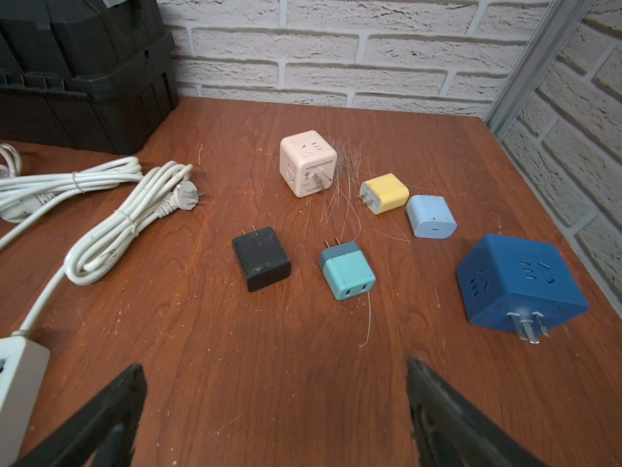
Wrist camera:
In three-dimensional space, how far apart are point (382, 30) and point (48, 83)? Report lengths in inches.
20.1 in
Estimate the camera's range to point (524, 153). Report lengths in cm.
51.2 cm
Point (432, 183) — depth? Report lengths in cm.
40.4 cm
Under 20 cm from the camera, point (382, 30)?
No
